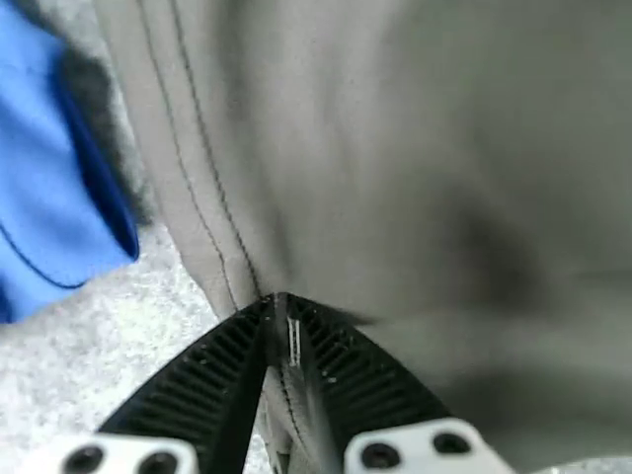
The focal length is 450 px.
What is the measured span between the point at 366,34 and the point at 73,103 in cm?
6.3

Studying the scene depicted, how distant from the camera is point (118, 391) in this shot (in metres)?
0.130

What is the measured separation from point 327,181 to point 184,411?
57 millimetres

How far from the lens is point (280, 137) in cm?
10.1

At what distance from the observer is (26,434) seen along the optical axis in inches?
5.42

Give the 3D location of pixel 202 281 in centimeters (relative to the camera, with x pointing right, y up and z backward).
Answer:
(-2.6, -1.3, -11.4)

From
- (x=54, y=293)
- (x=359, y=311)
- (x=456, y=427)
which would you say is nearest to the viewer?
(x=456, y=427)

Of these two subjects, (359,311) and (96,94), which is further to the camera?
(359,311)

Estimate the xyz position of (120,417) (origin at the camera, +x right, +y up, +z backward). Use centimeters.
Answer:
(-3.3, -3.4, -8.2)

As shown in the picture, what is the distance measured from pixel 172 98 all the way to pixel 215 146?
0.013 m

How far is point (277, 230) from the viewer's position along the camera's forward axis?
0.109 meters

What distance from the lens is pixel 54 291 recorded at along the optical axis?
0.096 meters

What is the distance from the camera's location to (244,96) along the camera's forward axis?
3.78 inches

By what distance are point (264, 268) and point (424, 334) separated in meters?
0.049

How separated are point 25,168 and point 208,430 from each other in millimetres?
60

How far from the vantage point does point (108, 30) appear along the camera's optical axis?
3.55 inches

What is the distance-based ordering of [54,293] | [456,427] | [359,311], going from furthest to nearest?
[359,311], [54,293], [456,427]

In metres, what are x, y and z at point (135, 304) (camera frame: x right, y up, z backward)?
(-0.045, -0.019, -0.119)

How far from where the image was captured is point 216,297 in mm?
115

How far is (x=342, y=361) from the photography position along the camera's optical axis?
99 millimetres

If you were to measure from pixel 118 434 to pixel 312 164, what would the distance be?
0.066 meters

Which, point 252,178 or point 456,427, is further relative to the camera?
point 252,178

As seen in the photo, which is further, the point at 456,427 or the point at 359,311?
the point at 359,311
